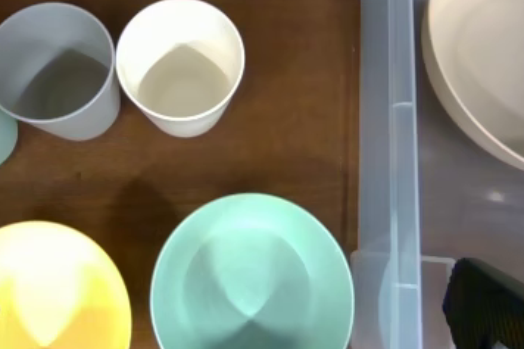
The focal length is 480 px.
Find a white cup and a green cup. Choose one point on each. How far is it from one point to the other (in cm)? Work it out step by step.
White cup: pixel (181, 50), depth ≈ 34.6 cm
Green cup: pixel (253, 280), depth ≈ 32.6 cm
Gap across the image ≈ 16.7 cm
Depth gap = 34.6 - 32.6 = 2.0 cm
Total distance = sqrt(gap across the image^2 + depth gap^2) = sqrt(16.7^2 + 2.0^2) = 16.8 cm
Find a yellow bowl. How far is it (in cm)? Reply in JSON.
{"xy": [61, 339], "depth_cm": 31.1}
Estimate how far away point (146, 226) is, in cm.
33.6
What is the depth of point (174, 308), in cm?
30.6
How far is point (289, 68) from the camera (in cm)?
37.5
